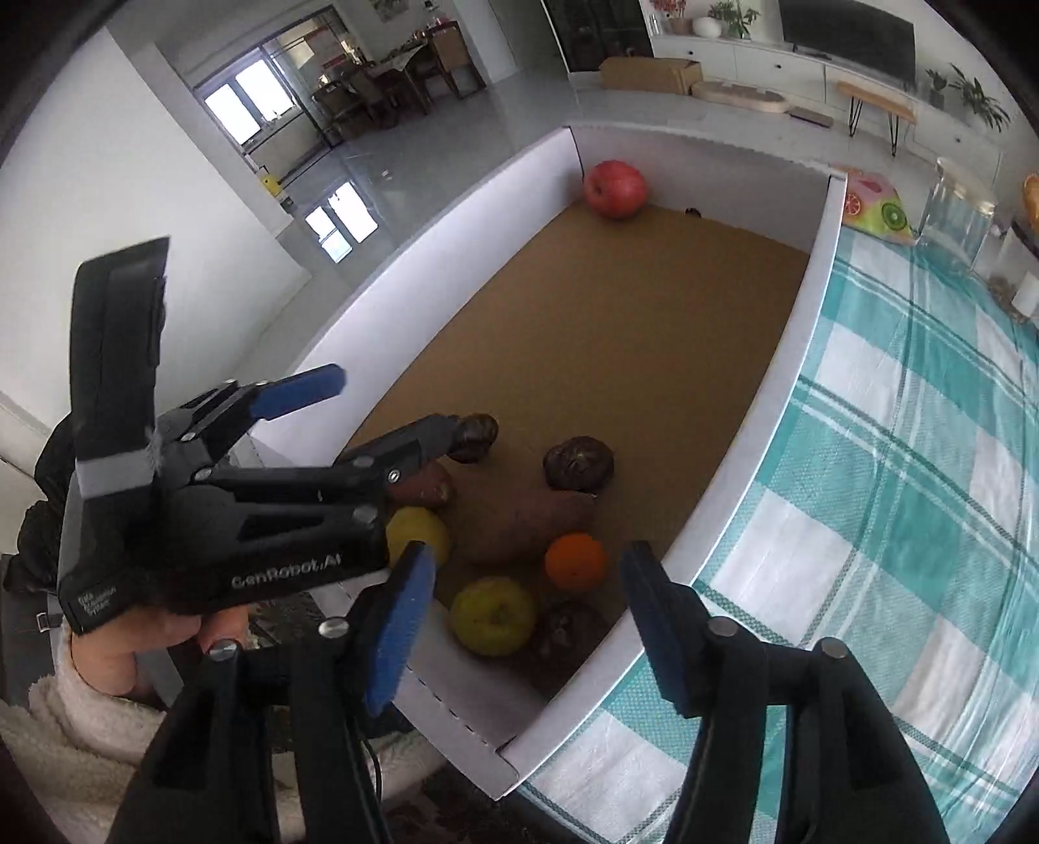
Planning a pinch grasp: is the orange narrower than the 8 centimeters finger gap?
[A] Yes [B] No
[A]
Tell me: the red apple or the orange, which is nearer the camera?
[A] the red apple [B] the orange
[B]
